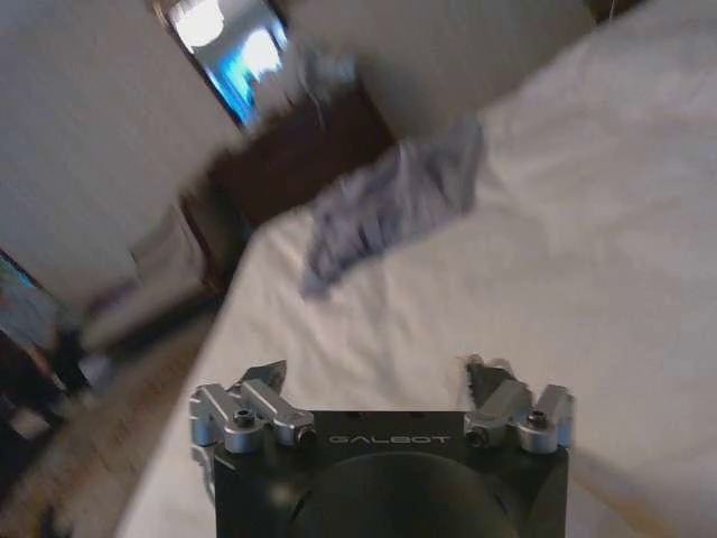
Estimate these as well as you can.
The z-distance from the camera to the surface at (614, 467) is 1.2 ft.
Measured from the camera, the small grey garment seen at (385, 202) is 3.1 ft away.
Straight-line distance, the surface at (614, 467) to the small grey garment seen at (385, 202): 2.2 ft.
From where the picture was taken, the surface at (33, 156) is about 10.9 ft away.
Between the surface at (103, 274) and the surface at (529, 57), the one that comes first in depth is the surface at (529, 57).
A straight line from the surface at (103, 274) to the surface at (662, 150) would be 13.5 ft long.
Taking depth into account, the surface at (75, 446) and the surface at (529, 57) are 12.9 ft apart.
